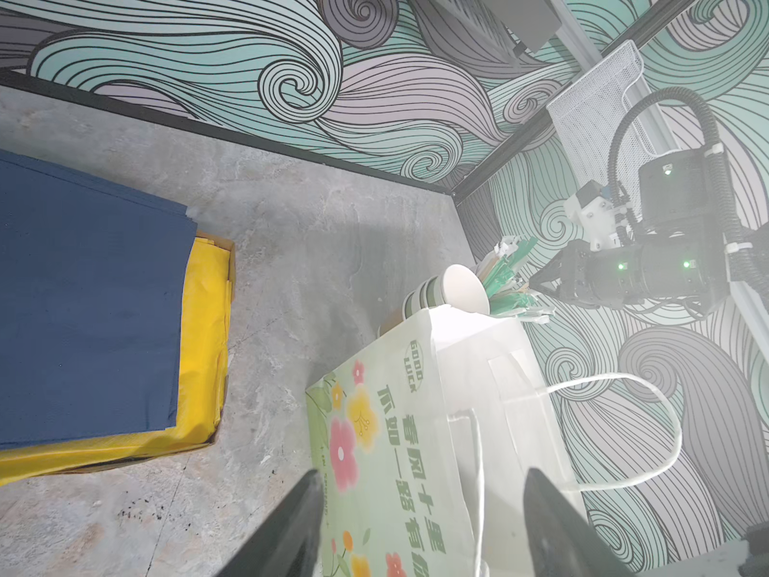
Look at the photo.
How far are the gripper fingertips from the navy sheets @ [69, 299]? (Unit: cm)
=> 35.5 centimeters.
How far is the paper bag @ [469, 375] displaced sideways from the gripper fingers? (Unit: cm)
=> Right by 5.1 centimeters.
